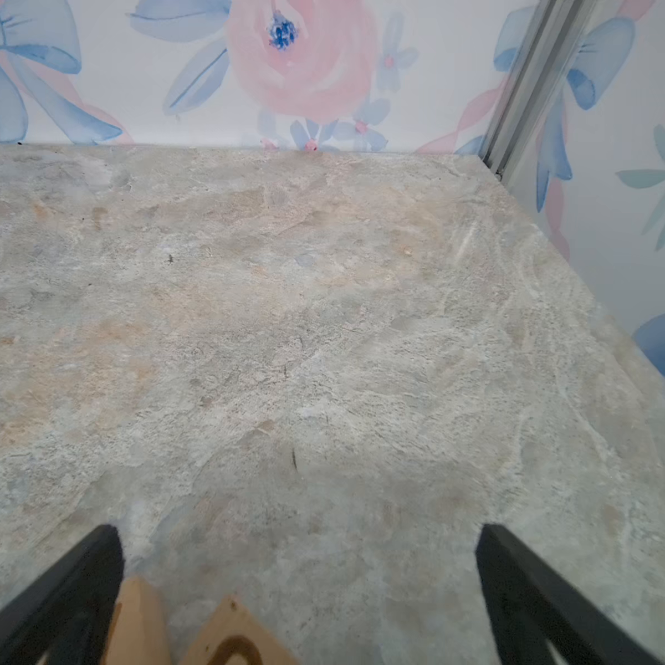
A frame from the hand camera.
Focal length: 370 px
Q1. how far to the brown-lettered block seen at 235,640 from the fingertips
Reply in plain English.
A1. The gap between the jaw tips and the brown-lettered block seen at 235,640 is about 46 millimetres.

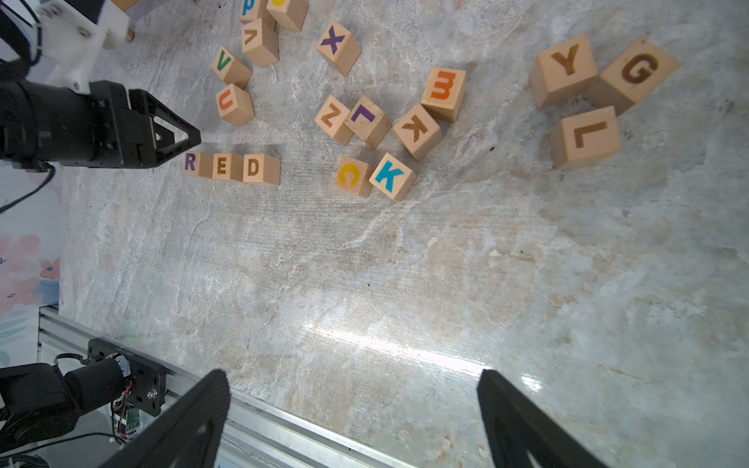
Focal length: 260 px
Q2. how far to the brown-lettered block seen at 643,67 from the fingertips
Reply in plain English.
A2. The gap between the jaw tips and the brown-lettered block seen at 643,67 is about 254 millimetres.

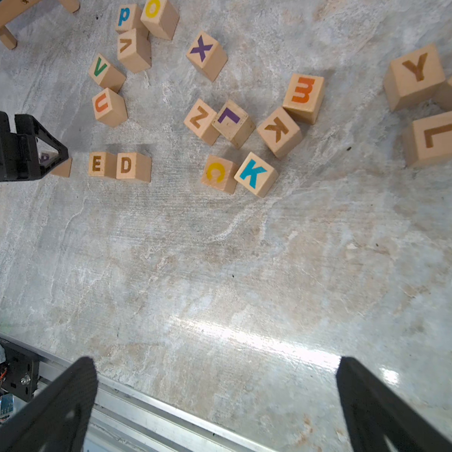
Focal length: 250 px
Q3. how far to the plain wooden cube seen at 414,79 from the fingertips
Reply in plain English.
A3. The gap between the jaw tips and the plain wooden cube seen at 414,79 is about 241 millimetres.

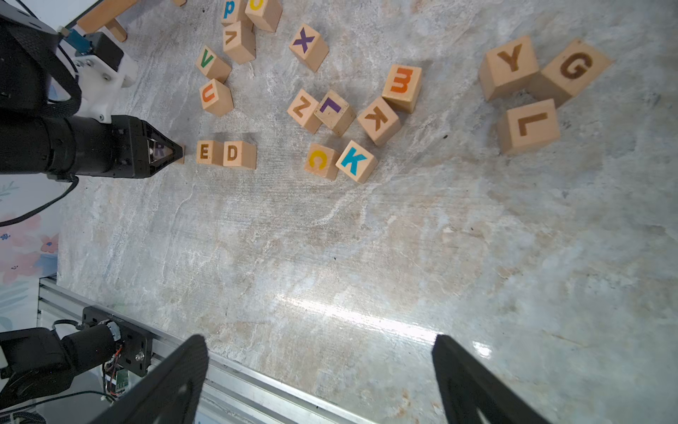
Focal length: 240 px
Q4. how far to the brown-lettered block seen at 580,64 from the fingertips
Reply in plain English.
A4. The gap between the jaw tips and the brown-lettered block seen at 580,64 is about 256 millimetres.

